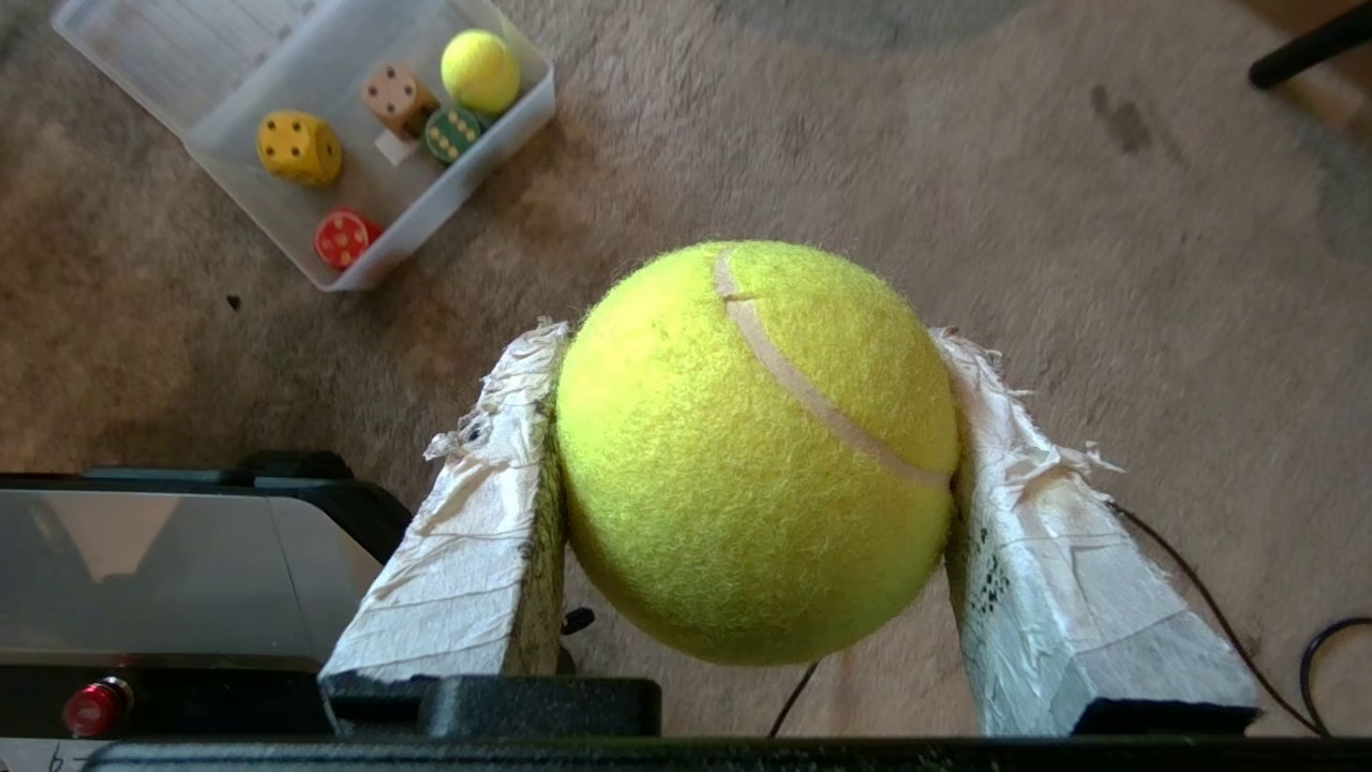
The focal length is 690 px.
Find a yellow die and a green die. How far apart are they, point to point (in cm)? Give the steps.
Yellow die: at (297, 140), depth ≈ 58.8 cm
Green die: at (455, 130), depth ≈ 59.2 cm
Gap across the image ≈ 13.5 cm
Depth gap = 59.2 − 58.8 = 0.4 cm
Total distance = √(gap across the image² + depth gap²) = √(13.5² + 0.4²) = 13.5 cm
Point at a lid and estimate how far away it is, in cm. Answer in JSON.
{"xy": [178, 49], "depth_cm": 64.6}
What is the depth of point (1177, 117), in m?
0.664
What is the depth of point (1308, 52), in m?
0.608
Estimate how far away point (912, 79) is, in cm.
65.7
